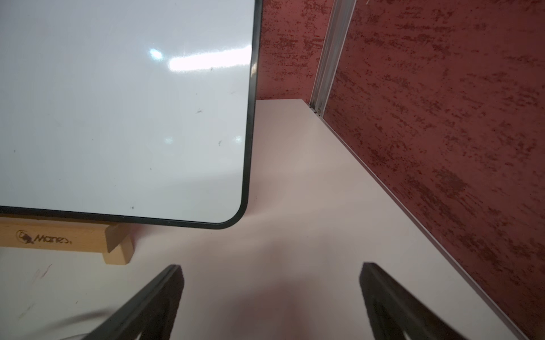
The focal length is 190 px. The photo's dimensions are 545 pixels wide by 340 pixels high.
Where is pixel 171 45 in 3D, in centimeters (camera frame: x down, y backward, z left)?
(-7.6, -12.8, 6.5)

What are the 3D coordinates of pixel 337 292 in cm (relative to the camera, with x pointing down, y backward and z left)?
(11.1, -18.0, -6.5)

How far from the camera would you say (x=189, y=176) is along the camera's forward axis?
147mm

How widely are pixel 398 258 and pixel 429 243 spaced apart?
0.177ft

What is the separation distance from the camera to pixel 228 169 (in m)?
0.146

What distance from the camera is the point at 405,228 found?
24.2cm

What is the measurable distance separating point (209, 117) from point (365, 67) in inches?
14.71

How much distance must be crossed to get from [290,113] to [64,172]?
0.375 m

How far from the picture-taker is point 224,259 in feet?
0.624

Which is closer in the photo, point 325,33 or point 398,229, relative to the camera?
point 398,229

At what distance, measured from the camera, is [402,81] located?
1.034 feet

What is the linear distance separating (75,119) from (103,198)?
57mm

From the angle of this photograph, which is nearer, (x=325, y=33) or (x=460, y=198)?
(x=460, y=198)

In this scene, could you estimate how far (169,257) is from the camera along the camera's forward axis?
0.611 feet

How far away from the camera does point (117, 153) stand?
142 millimetres

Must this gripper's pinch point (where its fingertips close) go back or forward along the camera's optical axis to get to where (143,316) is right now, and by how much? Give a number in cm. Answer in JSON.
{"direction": "back", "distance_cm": 2.6}

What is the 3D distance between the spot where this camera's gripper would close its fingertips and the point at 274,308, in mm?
95

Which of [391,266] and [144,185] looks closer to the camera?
[144,185]

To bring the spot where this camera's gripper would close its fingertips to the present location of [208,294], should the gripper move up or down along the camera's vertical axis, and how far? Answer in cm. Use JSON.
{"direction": "down", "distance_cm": 5.4}

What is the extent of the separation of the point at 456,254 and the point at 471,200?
79mm

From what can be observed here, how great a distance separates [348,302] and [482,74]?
0.936 ft

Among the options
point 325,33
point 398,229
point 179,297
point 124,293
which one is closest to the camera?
point 179,297

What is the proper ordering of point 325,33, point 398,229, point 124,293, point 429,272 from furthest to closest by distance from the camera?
point 325,33, point 398,229, point 429,272, point 124,293

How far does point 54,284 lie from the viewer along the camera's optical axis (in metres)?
0.162

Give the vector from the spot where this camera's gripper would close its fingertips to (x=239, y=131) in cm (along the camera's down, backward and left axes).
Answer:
(-7.5, -4.6, 2.2)

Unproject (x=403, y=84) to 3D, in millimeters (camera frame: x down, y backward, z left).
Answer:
(-128, -314, -222)

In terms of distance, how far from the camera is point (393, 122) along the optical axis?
339 millimetres
